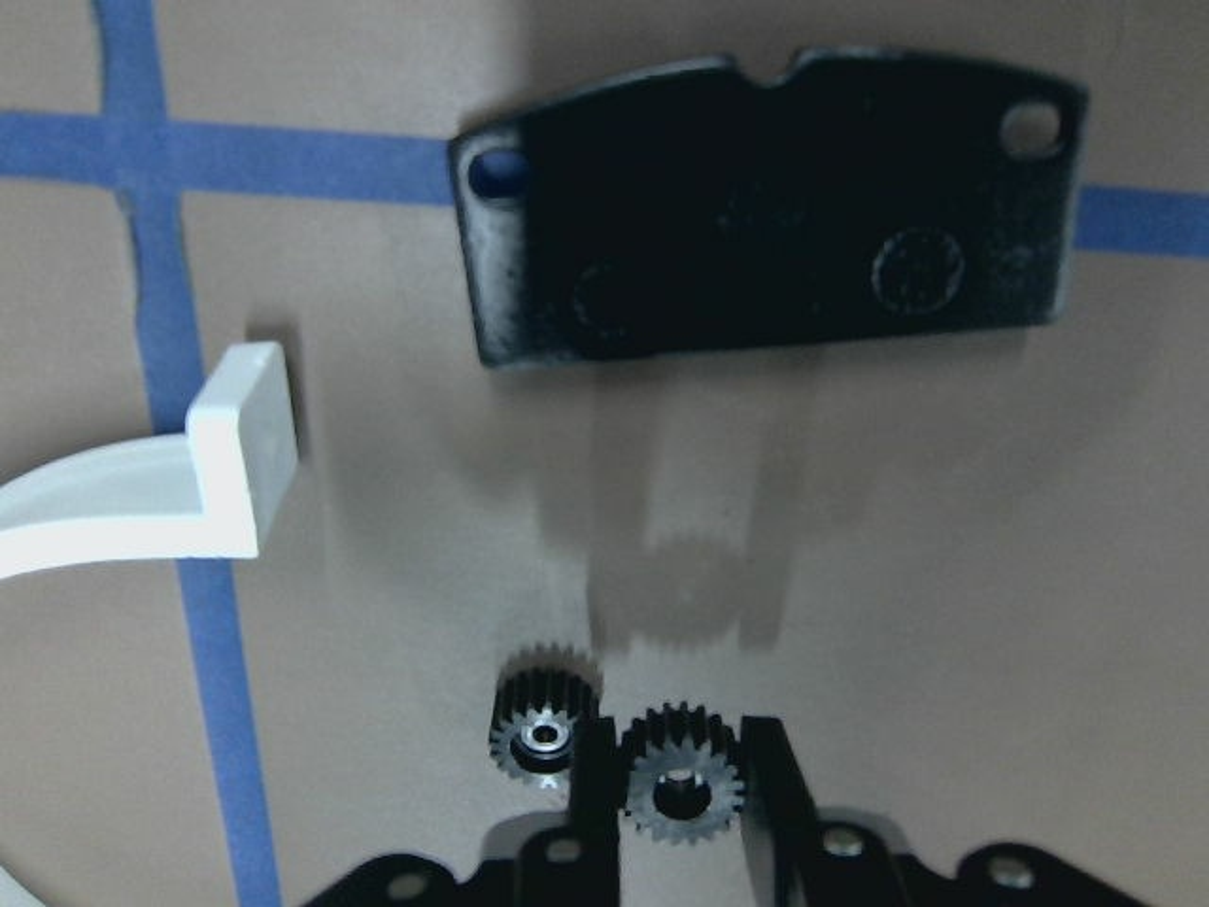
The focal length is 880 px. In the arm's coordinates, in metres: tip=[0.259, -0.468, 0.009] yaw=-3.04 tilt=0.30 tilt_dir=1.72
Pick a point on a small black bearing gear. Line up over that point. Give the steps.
Small black bearing gear: pixel (677, 788)
Going straight down, the gripper lands at: (677, 771)
Offset right in the image ≈ -0.001 m
Offset up in the image ≈ 0.008 m
Image right, in the arm's axes = (cos(yaw), sin(yaw)) = (cos(-3.04), sin(-3.04)) = (-0.995, -0.101)
Image up, in the arm's axes = (-sin(yaw), cos(yaw)) = (0.101, -0.995)
Move = offset right * image right + offset up * image up = -0.001 * (-0.995, -0.101) + 0.008 * (0.101, -0.995) = (0.002, -0.008) m
Goal = tip + move = (0.259, -0.468) + (0.002, -0.008) = (0.261, -0.476) m
Distance to move = sqrt(0.002^2 + (-0.008)^2) = 0.008 m
Already lined up (within 0.02 m)? 0.008 < 0.02, so yes
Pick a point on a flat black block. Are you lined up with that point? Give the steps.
Flat black block: pixel (766, 199)
Going straight down, the gripper lands at: (677, 771)
Offset right in the image ≈ 0.012 m
Offset up in the image ≈ 0.100 m
Image right, in the arm's axes = (cos(yaw), sin(yaw)) = (cos(-3.04), sin(-3.04)) = (-0.995, -0.101)
Image up, in the arm's axes = (-sin(yaw), cos(yaw)) = (0.101, -0.995)
Move = offset right * image right + offset up * image up = 0.012 * (-0.995, -0.101) + 0.100 * (0.101, -0.995) = (-0.002, -0.101) m
Goal = tip + move = (0.259, -0.468) + (-0.002, -0.101) = (0.257, -0.569) m
Distance to move = sqrt((-0.002)^2 + (-0.101)^2) = 0.101 m
Lined up (within 0.02 m)? 0.101 >= 0.02, so no
